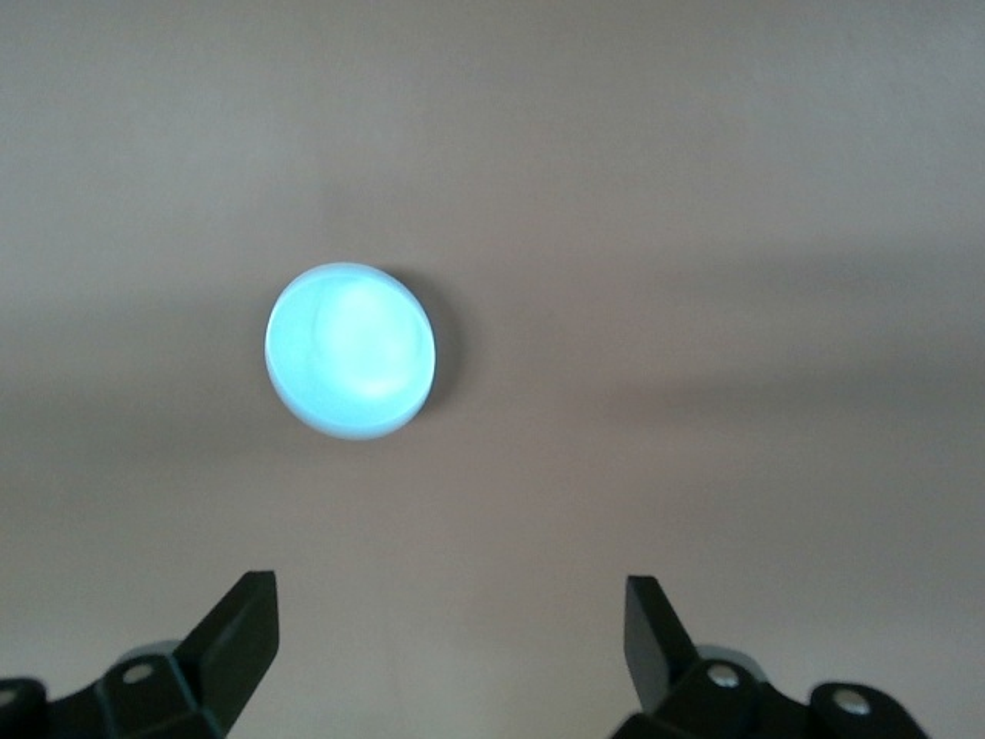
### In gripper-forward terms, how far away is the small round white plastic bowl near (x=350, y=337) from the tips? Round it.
30 cm

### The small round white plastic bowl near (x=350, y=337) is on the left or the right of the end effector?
left

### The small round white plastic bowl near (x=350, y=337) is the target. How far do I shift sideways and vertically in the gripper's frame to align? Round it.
10 cm left, 5 cm up

